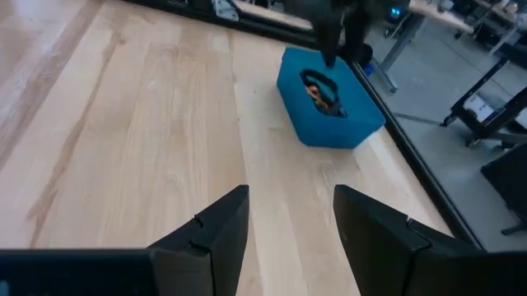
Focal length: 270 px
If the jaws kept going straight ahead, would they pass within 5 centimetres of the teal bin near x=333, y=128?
nope

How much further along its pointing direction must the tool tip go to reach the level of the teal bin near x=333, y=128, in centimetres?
26.9 centimetres

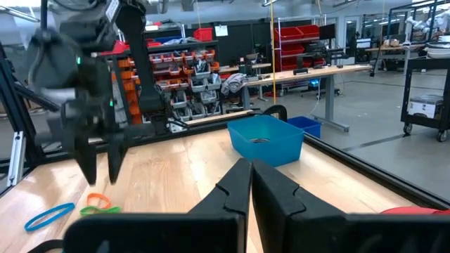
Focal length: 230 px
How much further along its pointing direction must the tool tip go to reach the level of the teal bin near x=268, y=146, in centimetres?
33.3 centimetres

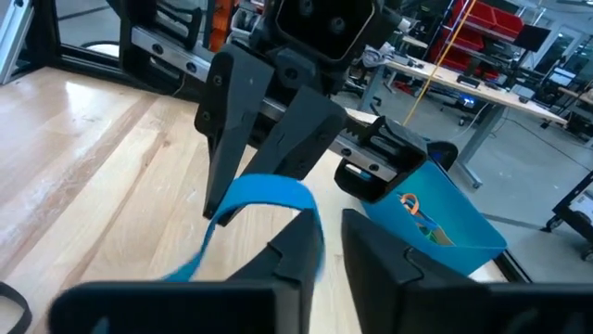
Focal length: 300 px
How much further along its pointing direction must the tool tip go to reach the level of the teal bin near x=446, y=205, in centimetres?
31.4 centimetres

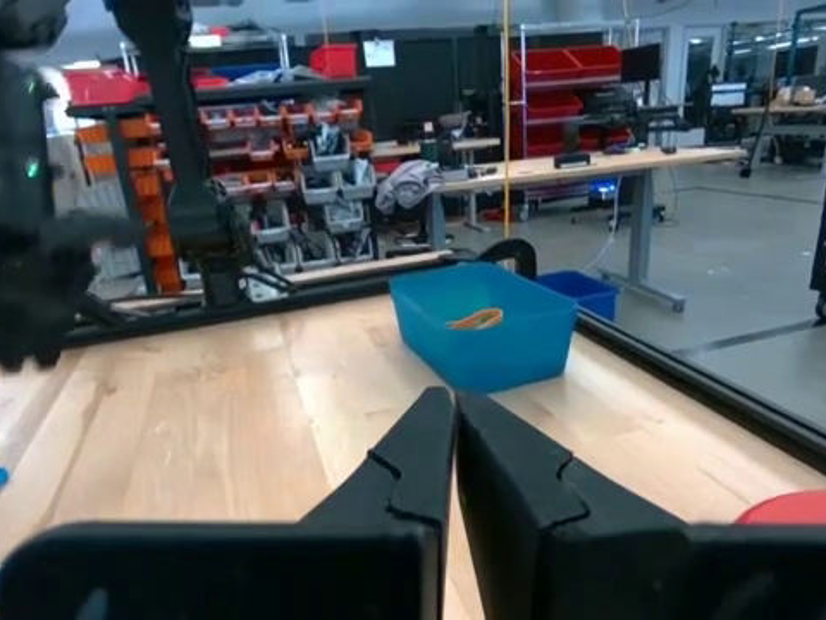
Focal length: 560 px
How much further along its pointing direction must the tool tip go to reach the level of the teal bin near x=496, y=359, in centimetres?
33.9 centimetres

